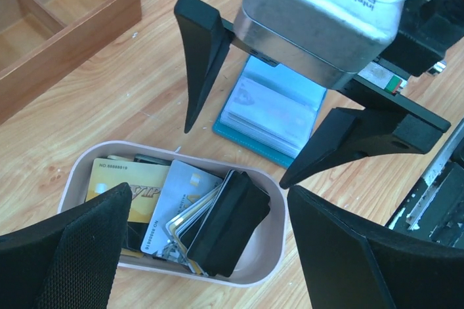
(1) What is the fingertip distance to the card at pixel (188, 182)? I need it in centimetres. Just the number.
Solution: 11.7
